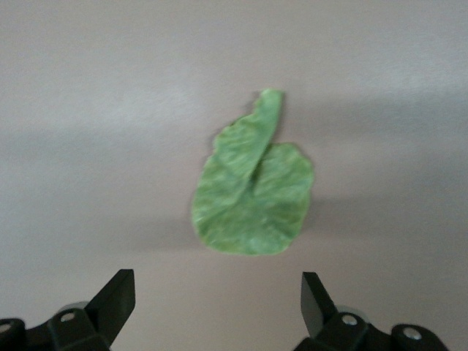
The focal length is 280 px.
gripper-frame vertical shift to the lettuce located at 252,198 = 1.4 in up
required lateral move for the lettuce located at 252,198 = right
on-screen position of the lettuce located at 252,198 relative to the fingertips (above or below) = above
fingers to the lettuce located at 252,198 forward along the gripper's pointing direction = 3.6 in
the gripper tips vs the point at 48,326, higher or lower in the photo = higher
